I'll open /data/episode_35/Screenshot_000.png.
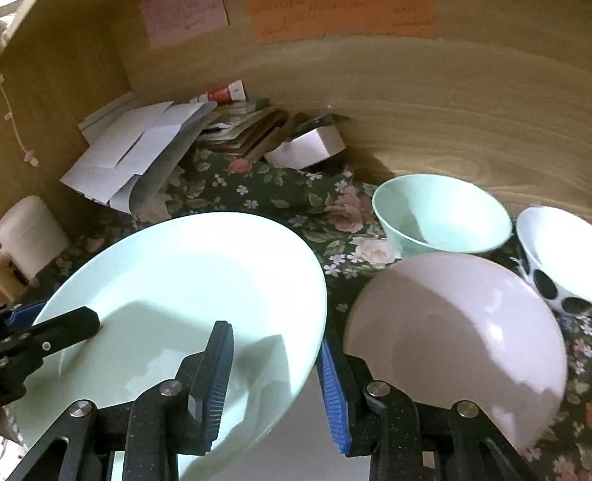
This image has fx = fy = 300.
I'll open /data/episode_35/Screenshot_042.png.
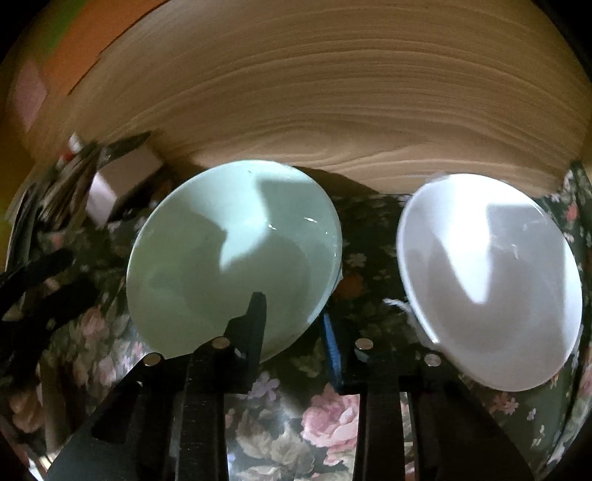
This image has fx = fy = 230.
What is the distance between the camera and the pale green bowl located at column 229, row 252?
17.0 centimeters.
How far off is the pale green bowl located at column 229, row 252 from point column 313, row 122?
11.5 centimeters.
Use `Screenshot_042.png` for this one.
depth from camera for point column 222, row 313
15.0 centimeters.
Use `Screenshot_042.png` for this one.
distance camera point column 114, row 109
14.5 centimeters.
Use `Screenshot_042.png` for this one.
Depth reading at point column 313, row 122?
14.8 centimeters.
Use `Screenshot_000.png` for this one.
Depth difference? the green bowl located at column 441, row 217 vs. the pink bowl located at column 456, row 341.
11.8 centimeters.
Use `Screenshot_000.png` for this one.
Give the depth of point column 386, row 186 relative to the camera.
31.7 centimeters.
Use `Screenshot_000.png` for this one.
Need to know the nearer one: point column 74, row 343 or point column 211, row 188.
Point column 74, row 343.
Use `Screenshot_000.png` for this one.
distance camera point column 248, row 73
34.5 centimeters.
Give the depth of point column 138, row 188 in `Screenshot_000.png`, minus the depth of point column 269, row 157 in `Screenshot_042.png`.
7.5 centimeters.
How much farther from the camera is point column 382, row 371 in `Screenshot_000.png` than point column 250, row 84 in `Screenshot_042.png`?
5.1 centimeters.
